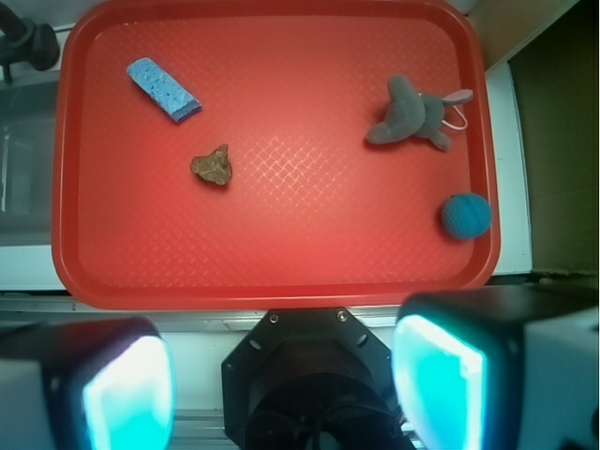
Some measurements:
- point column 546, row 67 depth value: 26.1 centimeters
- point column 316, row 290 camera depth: 27.9 centimeters
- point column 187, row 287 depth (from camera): 28.1 centimeters
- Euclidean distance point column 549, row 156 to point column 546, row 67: 8.4 centimeters
